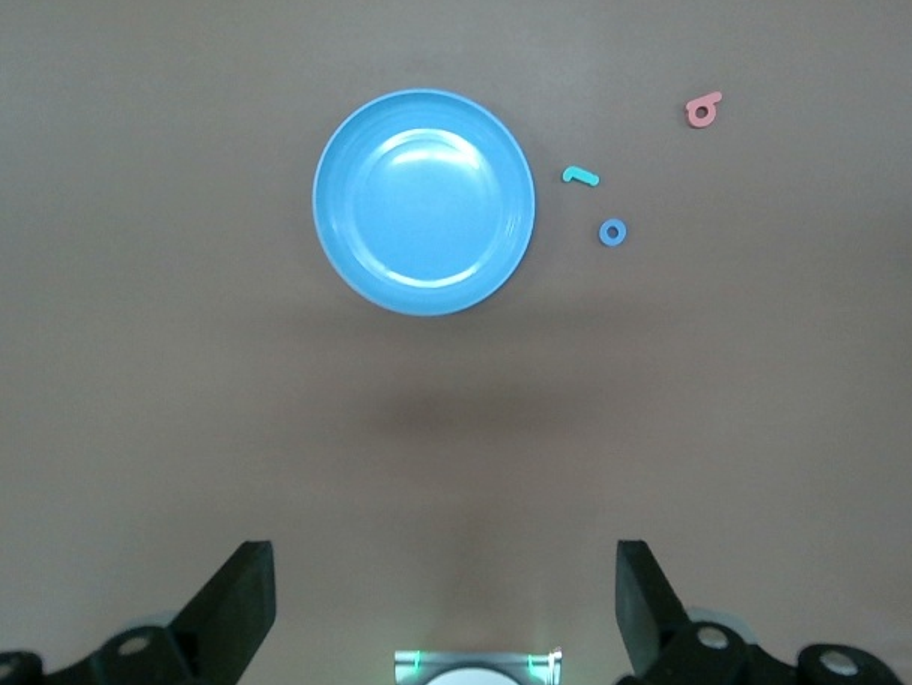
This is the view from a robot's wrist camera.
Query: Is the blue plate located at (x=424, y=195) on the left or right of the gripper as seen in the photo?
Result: Easy: left.
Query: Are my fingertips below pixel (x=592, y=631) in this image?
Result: No.
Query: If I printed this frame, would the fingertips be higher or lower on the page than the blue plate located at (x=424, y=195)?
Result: The fingertips are lower in the frame.
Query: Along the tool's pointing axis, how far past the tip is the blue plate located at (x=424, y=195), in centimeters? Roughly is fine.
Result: Still 38 cm.
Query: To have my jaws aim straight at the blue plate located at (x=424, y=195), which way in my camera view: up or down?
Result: Go up.
